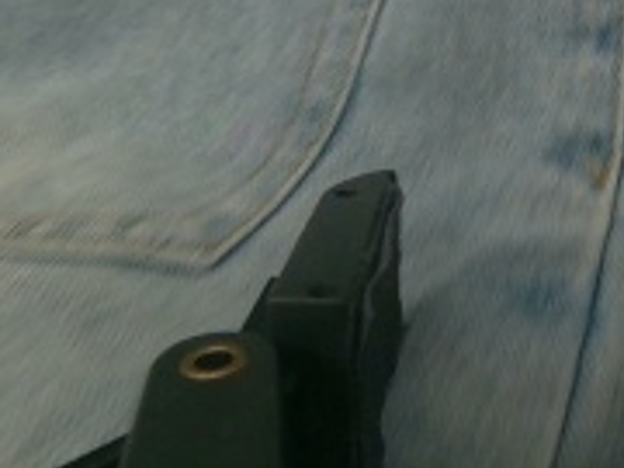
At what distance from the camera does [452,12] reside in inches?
6.98

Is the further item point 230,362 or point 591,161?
point 591,161

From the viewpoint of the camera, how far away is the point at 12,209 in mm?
186

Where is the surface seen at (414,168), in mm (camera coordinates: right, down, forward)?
(22, -14, 162)

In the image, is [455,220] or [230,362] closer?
[230,362]

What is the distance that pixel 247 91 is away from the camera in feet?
0.62

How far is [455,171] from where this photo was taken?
0.16 meters

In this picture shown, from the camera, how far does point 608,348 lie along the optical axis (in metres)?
0.10

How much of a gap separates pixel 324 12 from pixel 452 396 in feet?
0.38

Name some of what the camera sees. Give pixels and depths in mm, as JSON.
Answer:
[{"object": "shorts", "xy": [265, 29], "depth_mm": 198}, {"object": "back pocket", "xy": [91, 57], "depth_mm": 210}]

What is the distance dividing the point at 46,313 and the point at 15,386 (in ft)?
0.06

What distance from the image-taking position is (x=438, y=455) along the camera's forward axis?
0.10 m

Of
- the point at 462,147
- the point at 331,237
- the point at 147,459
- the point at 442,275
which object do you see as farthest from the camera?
the point at 462,147

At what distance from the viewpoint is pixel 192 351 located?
73 millimetres

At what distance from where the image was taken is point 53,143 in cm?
19.6

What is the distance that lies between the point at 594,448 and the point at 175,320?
0.277ft

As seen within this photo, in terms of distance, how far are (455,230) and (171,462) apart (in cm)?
9.4

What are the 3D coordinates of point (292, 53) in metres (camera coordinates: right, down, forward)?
(-0.004, -0.045, 0.191)
